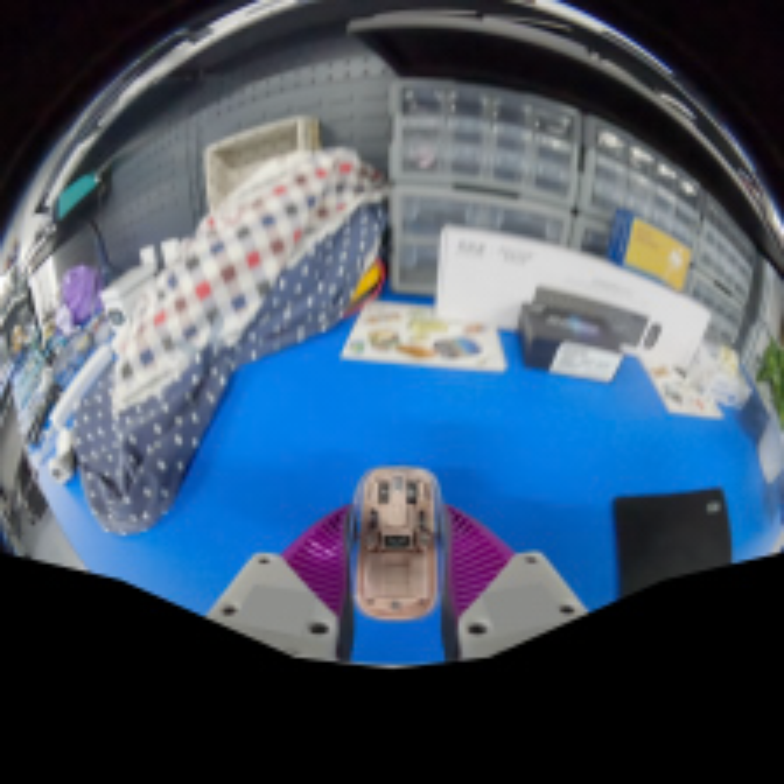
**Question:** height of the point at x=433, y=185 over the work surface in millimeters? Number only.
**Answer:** 205

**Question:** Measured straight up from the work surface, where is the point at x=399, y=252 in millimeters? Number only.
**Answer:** 88

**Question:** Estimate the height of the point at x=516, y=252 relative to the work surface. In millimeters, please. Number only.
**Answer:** 128

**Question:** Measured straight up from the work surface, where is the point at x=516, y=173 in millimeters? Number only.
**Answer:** 244

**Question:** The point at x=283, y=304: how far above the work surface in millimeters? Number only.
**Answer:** 67

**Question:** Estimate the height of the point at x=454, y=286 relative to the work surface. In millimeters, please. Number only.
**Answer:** 64

